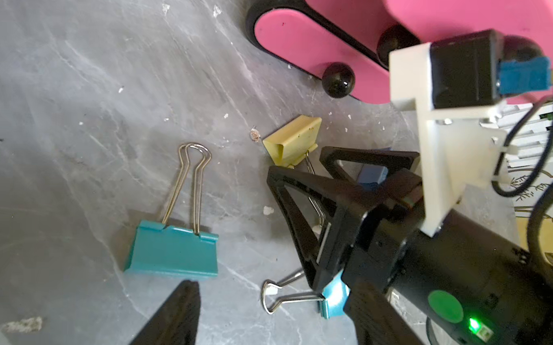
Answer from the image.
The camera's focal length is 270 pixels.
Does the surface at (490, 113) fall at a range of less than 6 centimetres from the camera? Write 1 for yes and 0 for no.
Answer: 0
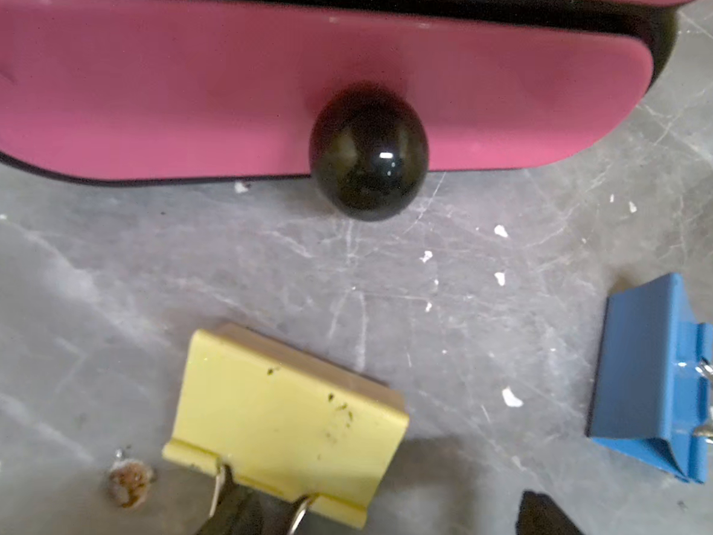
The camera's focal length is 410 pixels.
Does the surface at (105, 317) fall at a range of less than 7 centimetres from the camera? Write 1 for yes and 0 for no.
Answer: 0
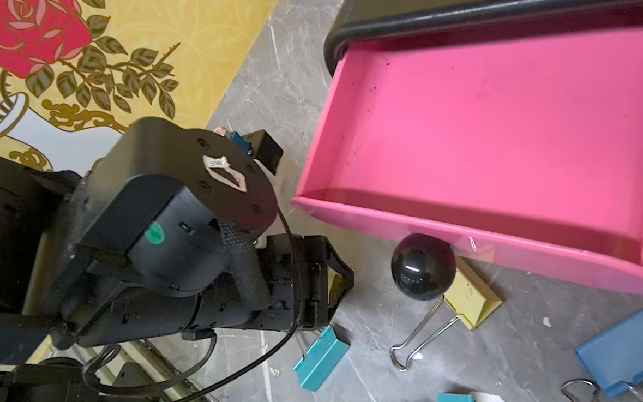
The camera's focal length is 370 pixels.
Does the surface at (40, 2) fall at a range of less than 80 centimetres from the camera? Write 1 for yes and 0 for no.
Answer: 1
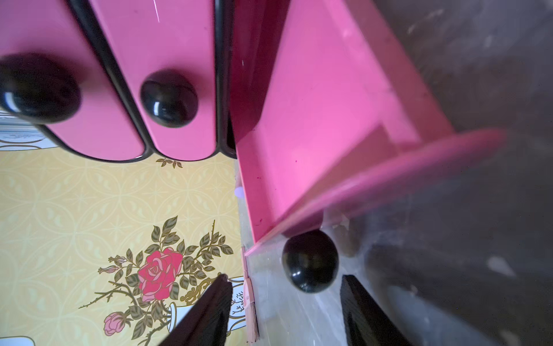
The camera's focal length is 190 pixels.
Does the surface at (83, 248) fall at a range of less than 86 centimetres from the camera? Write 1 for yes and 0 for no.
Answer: 1
